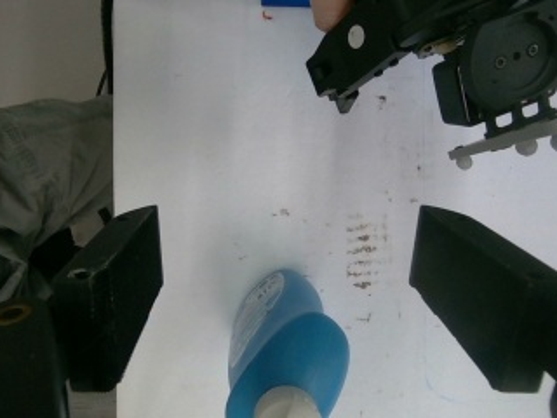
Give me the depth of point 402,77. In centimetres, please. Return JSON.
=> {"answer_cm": 36.9}
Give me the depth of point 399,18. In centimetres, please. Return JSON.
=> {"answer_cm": 15.5}
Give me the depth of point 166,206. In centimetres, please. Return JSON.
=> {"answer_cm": 35.2}
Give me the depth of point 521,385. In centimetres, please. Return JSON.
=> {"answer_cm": 7.6}
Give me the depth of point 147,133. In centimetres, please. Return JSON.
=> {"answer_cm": 34.8}
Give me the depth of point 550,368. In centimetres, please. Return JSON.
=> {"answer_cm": 7.1}
